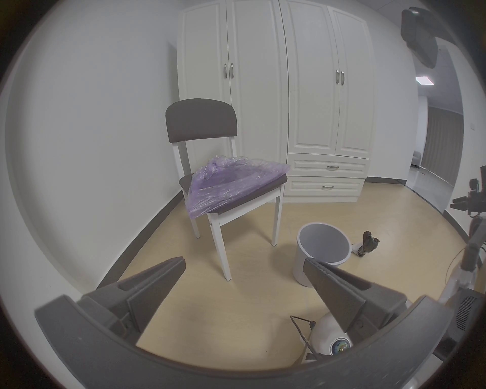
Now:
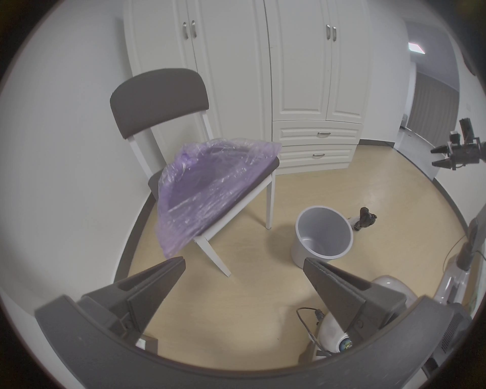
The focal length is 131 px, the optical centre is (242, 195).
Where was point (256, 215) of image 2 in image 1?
[263, 232]
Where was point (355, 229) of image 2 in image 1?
[358, 254]
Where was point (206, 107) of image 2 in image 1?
[235, 134]
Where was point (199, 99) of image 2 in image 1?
[231, 126]
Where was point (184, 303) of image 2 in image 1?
[179, 297]
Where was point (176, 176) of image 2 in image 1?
[206, 175]
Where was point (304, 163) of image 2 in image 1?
[314, 194]
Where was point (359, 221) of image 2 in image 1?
[362, 246]
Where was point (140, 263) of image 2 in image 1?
[146, 254]
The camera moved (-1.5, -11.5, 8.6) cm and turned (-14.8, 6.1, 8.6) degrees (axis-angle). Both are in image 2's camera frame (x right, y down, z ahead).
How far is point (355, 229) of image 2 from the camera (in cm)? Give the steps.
In image 1: (358, 254)
Lens distortion: too large to triangulate
Depth ≈ 61.7 cm
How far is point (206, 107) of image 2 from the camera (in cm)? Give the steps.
In image 1: (235, 134)
Lens distortion: too large to triangulate
Depth ≈ 52.3 cm
